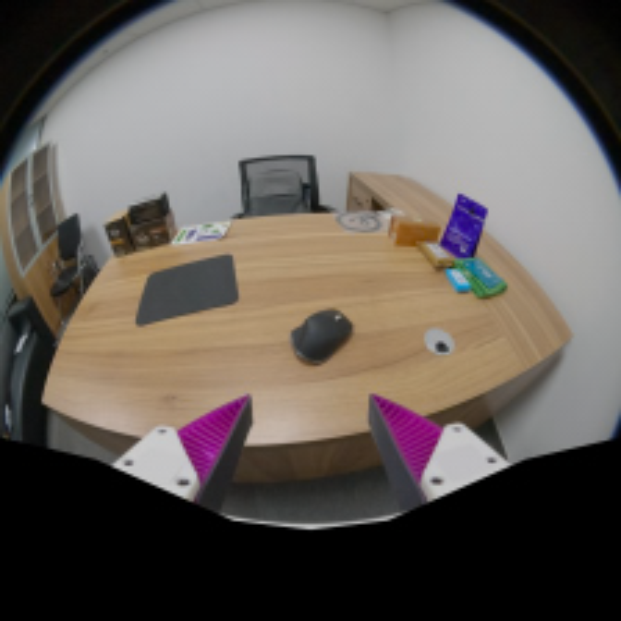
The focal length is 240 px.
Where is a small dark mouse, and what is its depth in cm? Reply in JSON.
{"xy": [322, 334], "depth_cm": 39.1}
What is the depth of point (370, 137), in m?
1.539
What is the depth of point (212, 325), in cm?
45.1
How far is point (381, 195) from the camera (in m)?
1.065
